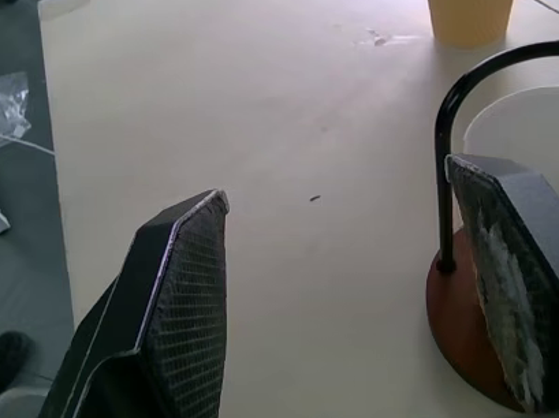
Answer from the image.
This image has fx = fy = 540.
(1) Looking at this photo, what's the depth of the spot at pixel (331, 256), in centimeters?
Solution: From the lens, the spot at pixel (331, 256) is about 30.8 cm away.
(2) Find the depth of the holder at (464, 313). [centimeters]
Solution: The distance from the camera to the holder at (464, 313) is 26.0 cm.
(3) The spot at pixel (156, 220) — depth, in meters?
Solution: Along the camera's viewing axis, the spot at pixel (156, 220) is 0.085 m out.
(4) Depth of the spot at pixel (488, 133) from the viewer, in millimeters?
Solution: The spot at pixel (488, 133) sits 205 mm from the camera.
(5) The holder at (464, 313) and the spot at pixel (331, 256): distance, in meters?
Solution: As the crow flies, the holder at (464, 313) to the spot at pixel (331, 256) is 0.079 m.
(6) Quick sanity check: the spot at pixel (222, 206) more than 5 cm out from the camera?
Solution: yes
